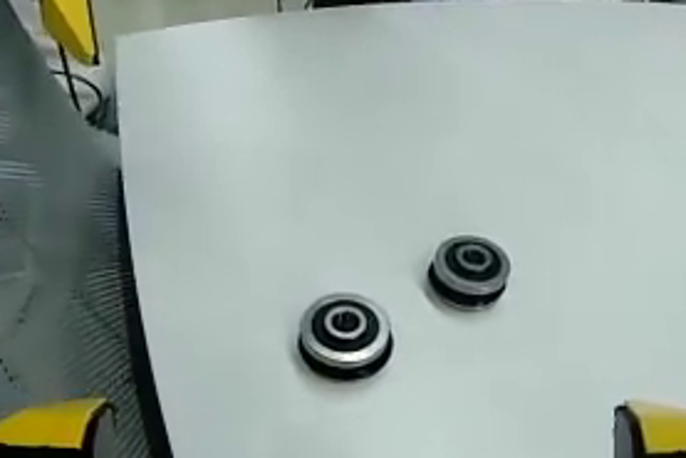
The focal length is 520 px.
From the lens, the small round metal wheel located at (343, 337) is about 22.3 cm away.
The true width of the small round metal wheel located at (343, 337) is 4.2 cm.
